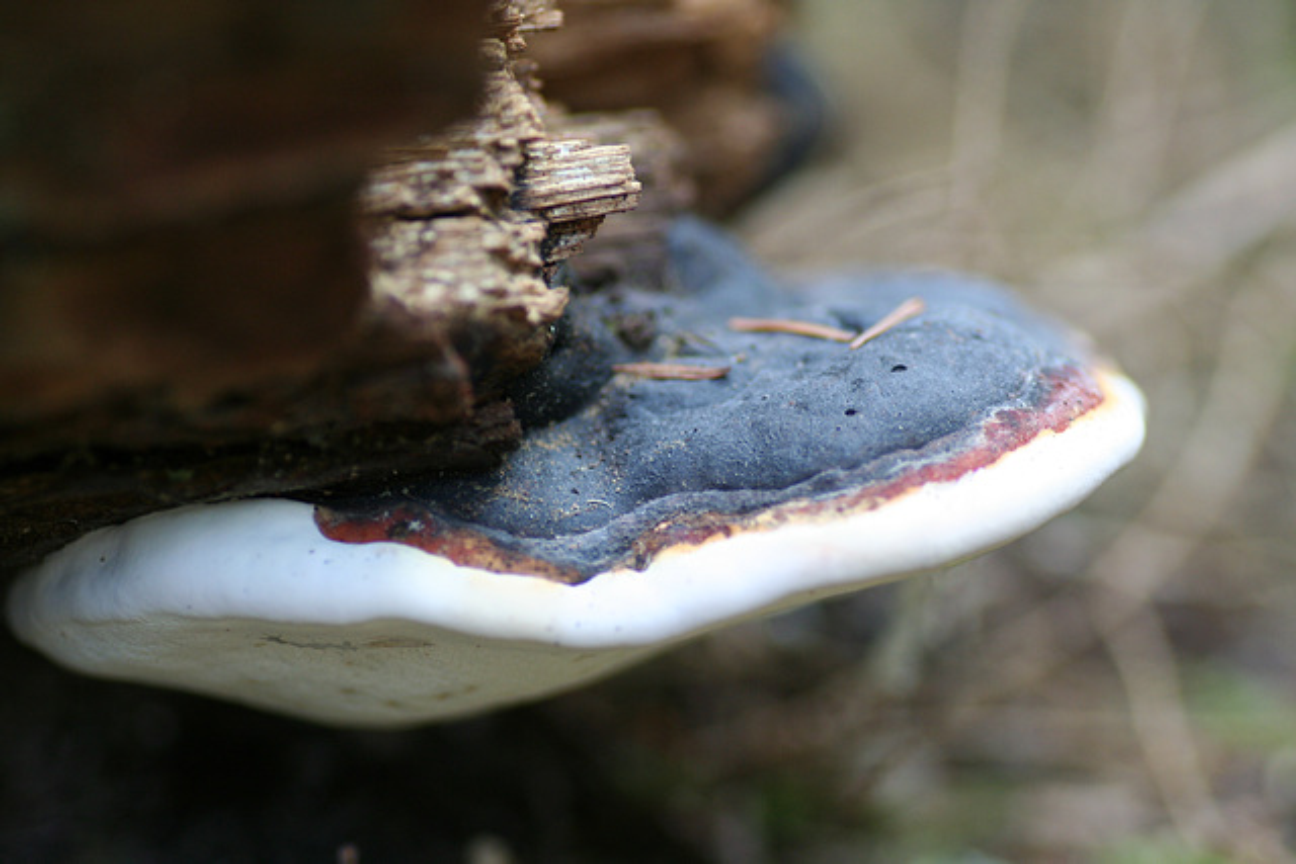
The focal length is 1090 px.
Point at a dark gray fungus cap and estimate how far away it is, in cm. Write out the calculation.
Pixel: (618, 504)
Opposite edges: (43, 650), (1120, 375)
Span in the image = √((1120 − 43)² + (650 − 375)²) = 1112 px
Real span ≈ 12.0 cm
Distance from the camera = focal length × real span / span in the image = 1090 × 12.0 / 1112 = 11.8 cm
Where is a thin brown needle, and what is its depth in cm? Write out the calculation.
Pixel: (788, 328)
Opposite edges: (730, 322), (853, 334)
Span in the image = √((853 − 730)² + (334 − 322)²) = 124 px
Real span ≈ 1.7 cm
Distance from the camera = focal length × real span / span in the image = 1090 × 1.7 / 124 = 14.9 cm
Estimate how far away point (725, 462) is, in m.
0.118
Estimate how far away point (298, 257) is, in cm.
8.9
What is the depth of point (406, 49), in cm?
8.5
